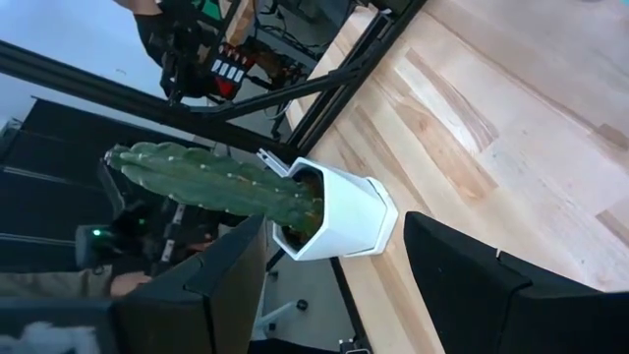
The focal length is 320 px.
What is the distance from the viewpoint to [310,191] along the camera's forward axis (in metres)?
0.436

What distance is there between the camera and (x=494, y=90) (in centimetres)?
40.0

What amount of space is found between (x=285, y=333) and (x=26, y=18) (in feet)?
11.457

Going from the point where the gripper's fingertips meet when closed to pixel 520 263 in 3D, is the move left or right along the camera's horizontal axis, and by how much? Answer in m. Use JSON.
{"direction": "right", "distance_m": 0.035}

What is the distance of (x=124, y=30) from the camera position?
311.2 cm

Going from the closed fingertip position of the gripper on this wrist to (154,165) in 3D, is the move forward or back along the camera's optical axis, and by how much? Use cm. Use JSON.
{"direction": "forward", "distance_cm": 23.3}

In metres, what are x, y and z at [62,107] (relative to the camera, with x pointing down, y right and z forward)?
(-0.652, -2.463, 3.100)

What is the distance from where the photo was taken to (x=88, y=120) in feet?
10.281

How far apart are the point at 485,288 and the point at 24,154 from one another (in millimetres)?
3329

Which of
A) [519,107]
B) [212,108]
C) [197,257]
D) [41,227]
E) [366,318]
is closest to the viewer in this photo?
[197,257]

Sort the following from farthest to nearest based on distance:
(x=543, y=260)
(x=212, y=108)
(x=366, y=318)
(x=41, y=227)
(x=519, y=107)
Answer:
(x=41, y=227) → (x=212, y=108) → (x=366, y=318) → (x=519, y=107) → (x=543, y=260)

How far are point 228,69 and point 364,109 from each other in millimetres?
1318

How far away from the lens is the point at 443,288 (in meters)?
0.081

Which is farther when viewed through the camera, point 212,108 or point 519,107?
point 212,108

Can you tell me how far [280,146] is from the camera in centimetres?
68.4

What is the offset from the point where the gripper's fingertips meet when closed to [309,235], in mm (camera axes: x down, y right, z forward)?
(64, -16, 325)

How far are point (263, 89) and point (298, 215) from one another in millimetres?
2139

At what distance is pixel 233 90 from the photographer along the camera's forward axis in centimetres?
186.1

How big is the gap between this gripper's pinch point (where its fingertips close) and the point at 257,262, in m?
0.033

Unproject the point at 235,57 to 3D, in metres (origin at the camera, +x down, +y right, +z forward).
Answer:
(-0.622, -0.415, 1.698)

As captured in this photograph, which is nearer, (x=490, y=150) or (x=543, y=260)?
(x=543, y=260)

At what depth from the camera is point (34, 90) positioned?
3.011 meters

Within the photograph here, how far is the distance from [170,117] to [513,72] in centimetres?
52.0

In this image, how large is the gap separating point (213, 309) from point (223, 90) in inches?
74.63

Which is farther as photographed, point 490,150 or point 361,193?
point 361,193

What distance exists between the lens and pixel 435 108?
46.7 cm

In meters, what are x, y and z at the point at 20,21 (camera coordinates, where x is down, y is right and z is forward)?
(-1.371, -2.629, 2.842)
